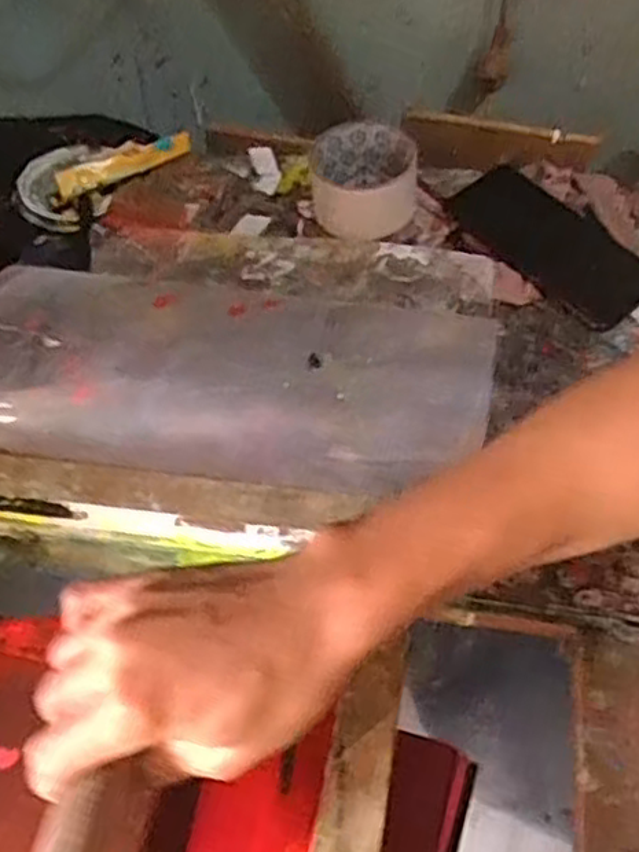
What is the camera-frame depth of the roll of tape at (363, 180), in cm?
66.1
